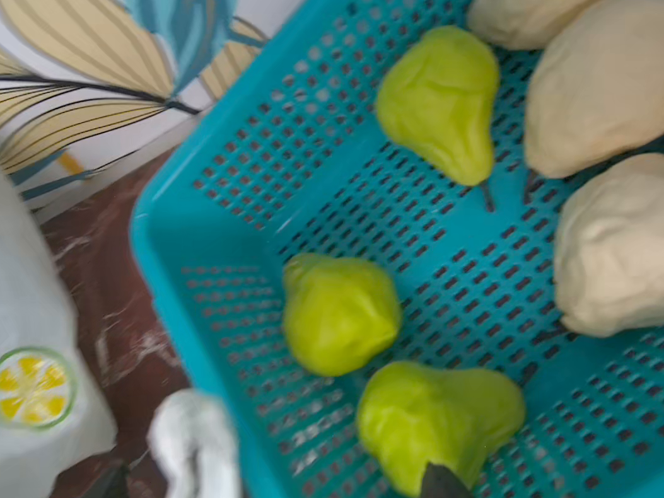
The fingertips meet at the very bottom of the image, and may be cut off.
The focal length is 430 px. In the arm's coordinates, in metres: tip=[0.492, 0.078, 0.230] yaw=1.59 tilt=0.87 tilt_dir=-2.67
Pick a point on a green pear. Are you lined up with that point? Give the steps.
Green pear: pixel (443, 417)
Where the gripper would land if lowered vertically: (401, 432)
Gap right in the picture ≈ 0.019 m
Gap up in the picture ≈ 0.007 m
Picture right, in the arm's axes = (cos(yaw), sin(yaw)) = (cos(1.59), sin(1.59)) = (-0.019, 1.000)
Picture up, in the arm's axes = (-sin(yaw), cos(yaw)) = (-1.000, -0.019)
Move = gap right · picture right + gap up · picture up = 0.019 · (-0.019, 1.000) + 0.007 · (-1.000, -0.019) = (-0.007, 0.019) m
Goal = tip + move = (0.492, 0.078) + (-0.007, 0.019) = (0.485, 0.097) m
Length of the move = √((-0.007)² + 0.019²) = 0.02025 m
Lined up (within 0.02 m)? 0.02025 ≥ 0.02, so no
